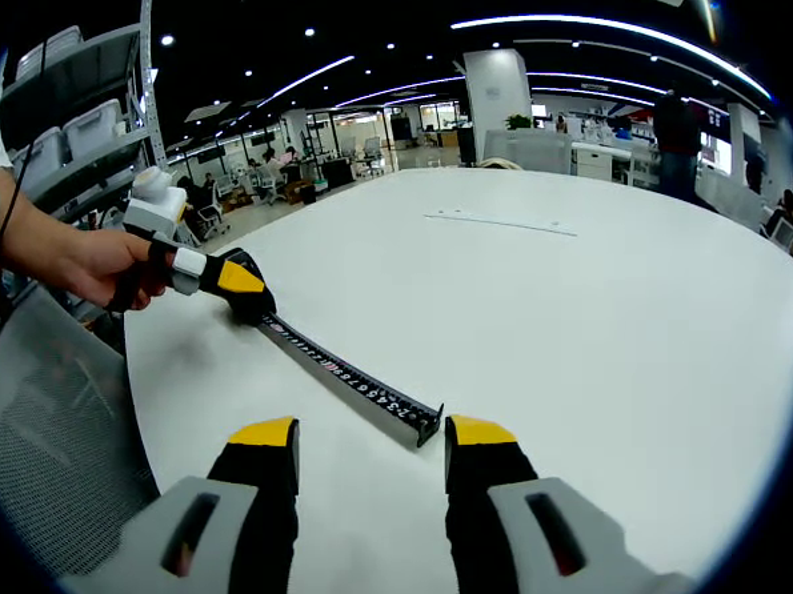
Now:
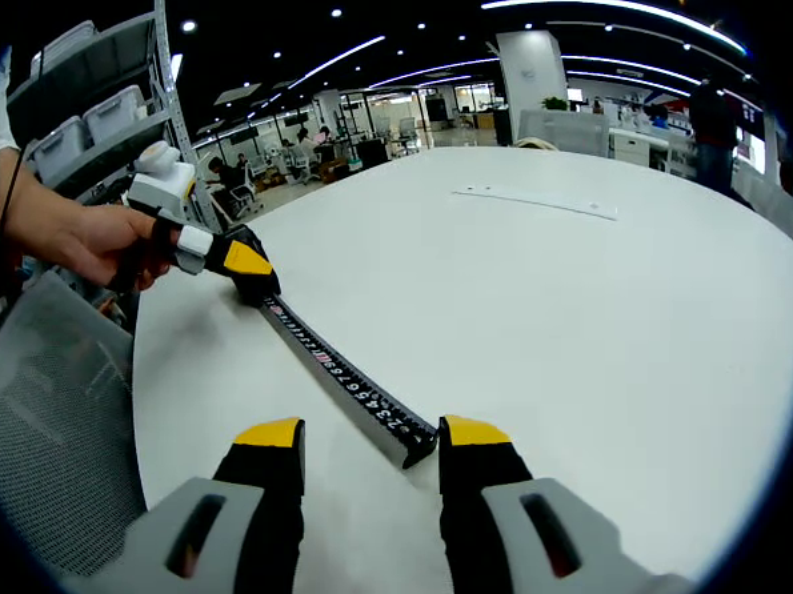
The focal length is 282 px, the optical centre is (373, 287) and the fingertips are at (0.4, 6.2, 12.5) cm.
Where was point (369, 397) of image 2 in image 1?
[378, 395]
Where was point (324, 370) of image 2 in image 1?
[334, 377]
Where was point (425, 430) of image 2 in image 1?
[429, 414]
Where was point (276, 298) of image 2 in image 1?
[274, 317]
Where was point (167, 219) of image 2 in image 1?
[162, 242]
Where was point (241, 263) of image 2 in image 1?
[235, 282]
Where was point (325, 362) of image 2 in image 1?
[334, 370]
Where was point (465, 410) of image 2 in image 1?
[469, 411]
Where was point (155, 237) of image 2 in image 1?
[151, 260]
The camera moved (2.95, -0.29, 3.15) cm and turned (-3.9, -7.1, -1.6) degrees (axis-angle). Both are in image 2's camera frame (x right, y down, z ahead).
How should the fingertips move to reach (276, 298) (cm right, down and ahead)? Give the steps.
Match in image 1: (274, 317)
Lens distortion: small
Corrected for the turn = (274, 317) rotated by (3.9, 7.1, 1.6) degrees = (312, 295)
Disparity in x = 312 − 276 = 36 px
Pixels from centre = 312 − 373 = -61 px
Depth = (focal length × move right − pixels from centre × move ahead) ÷ disparity = (282 × 2.95 − (-61) × 3.15) ÷ 36 = (831.9 − (-192.15)) ÷ 36 = 1024.05 ÷ 36 = 28.4 cm
Right of the camera ≈ -10.2 cm
Down from the camera ≈ 1.2 cm
From the fingertips = (right, down, depth) − fingertips = (-10.2, 1.2, 28.4) − (0.4, 6.2, 12.5) = (-10.6, -5.0, 15.9) cm
Between the fingers? no
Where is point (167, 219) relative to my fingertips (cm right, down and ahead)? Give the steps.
Match in image 1: (162, 242)
Lens distortion: too large to triangulate
Estimated depth ≈ 21.1 cm
Right of the camera ≈ -19.7 cm
Down from the camera ≈ -6.5 cm
From the fingertips = (right, down, depth) − fingertips = (-19.7, -6.5, 21.1) − (0.4, 6.2, 12.5) = (-20.1, -12.7, 8.6) cm
Between the fingers? no
